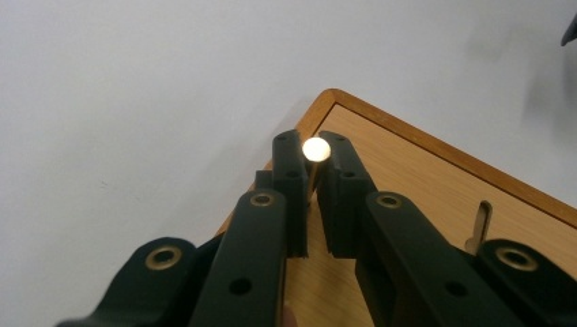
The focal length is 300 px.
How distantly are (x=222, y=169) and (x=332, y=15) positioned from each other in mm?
139

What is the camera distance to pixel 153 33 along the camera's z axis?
181 millimetres

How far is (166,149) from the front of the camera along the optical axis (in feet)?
0.472

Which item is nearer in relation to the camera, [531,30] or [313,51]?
[313,51]

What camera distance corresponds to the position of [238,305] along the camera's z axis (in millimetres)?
47

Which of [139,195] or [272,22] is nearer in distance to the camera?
[139,195]

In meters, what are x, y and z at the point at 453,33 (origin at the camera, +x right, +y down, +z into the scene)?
(0.120, -0.094, 0.212)

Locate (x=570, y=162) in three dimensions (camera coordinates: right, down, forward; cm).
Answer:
(15.9, -0.1, 16.5)

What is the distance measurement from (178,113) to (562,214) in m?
0.181

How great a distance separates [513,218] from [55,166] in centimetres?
19.9

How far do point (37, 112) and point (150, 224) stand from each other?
8.6cm

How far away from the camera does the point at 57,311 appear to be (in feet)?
0.348

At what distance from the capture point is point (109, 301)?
0.049 metres

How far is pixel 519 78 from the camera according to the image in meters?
0.197

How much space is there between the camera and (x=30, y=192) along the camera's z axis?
126mm

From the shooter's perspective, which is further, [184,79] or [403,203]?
[184,79]

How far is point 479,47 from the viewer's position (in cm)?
20.8

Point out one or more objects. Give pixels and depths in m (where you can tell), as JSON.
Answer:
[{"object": "small pale wooden peg", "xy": [316, 149]}, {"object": "slotted wooden board", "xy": [434, 195], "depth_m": 0.121}]
